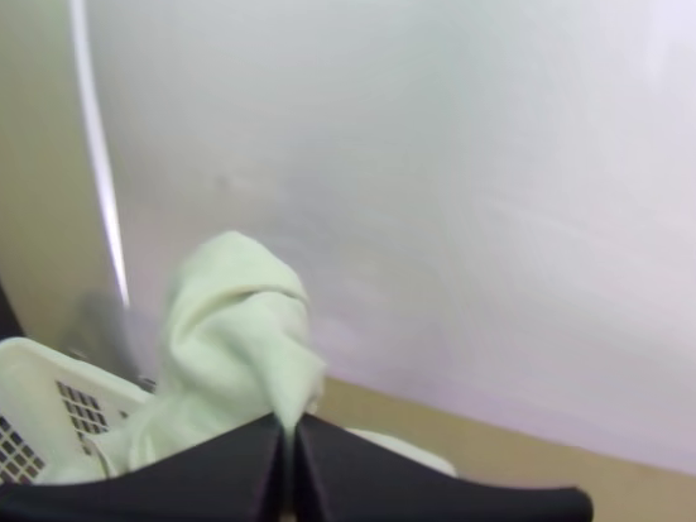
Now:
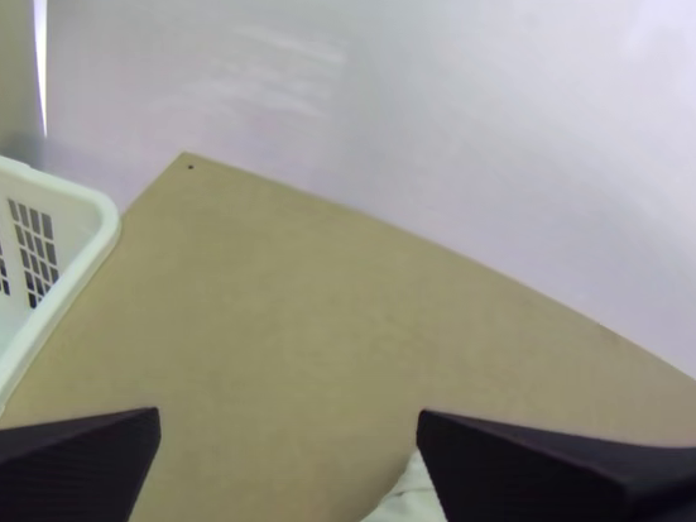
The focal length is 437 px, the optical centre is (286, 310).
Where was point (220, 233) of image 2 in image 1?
hidden
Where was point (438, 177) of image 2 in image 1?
[498, 352]
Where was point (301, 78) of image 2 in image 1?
[372, 278]
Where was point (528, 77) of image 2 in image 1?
[576, 263]
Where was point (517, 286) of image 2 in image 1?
[566, 448]
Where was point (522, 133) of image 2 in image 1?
[571, 310]
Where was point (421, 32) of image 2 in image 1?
[480, 234]
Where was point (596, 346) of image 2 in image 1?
[634, 485]
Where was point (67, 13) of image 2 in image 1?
[137, 201]
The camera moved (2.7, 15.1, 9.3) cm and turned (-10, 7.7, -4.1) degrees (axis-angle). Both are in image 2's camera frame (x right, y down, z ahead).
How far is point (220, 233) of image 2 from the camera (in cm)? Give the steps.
Same point in image 1: hidden, so can't triangulate
Depth by eye ≈ 42.1 cm
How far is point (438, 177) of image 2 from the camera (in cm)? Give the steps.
Same point in image 1: (498, 352)
Lens distortion: too large to triangulate
Depth by eye ≈ 53.7 cm
